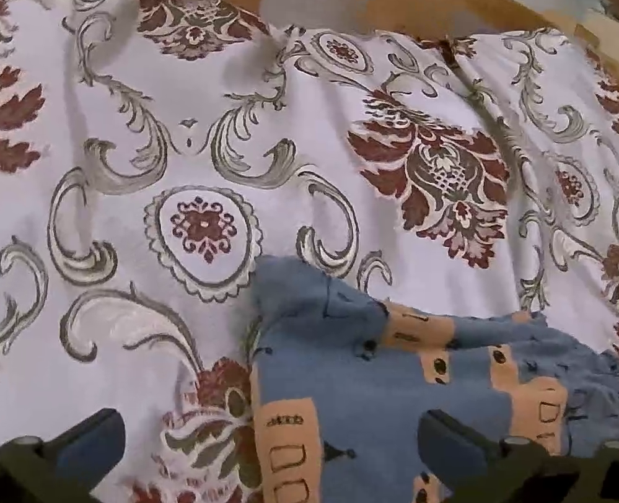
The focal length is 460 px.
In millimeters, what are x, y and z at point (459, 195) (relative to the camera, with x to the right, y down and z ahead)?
(116, -45, 344)

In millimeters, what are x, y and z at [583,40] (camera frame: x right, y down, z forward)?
(387, -305, 515)

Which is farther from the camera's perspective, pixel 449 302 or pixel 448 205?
pixel 448 205

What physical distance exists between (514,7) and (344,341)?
1.966ft

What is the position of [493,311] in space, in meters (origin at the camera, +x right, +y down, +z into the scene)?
(0.126, 0.038, 0.296)

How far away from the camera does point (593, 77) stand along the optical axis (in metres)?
0.462

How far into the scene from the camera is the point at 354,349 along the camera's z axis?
227 millimetres

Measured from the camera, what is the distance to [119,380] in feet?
0.626

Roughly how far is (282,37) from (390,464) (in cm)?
41.9

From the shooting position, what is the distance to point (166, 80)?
33.8cm

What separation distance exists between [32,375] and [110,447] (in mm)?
88

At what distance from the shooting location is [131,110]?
0.306 meters

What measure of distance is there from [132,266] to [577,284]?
34.3cm

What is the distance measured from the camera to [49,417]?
16.3cm

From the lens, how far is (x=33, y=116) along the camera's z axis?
0.761ft

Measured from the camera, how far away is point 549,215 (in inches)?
14.28

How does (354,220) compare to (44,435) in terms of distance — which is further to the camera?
(354,220)

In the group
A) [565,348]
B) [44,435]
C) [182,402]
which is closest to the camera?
[44,435]

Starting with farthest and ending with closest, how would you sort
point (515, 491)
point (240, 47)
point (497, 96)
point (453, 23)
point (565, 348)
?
point (453, 23), point (497, 96), point (240, 47), point (565, 348), point (515, 491)

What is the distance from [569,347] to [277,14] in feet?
1.520

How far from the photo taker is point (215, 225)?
256 mm

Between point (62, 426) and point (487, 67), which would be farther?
point (487, 67)

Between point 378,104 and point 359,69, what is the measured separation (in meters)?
0.091
